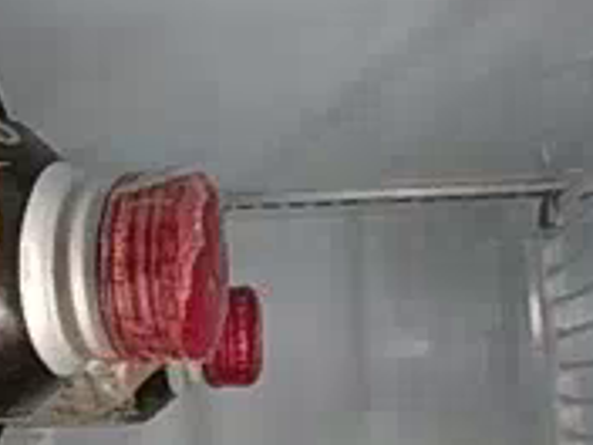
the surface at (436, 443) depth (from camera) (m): 0.403
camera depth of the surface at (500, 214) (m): 0.423
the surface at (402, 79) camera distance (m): 0.266
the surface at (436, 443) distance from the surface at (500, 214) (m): 0.133
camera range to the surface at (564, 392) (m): 0.376
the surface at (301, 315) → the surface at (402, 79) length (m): 0.188
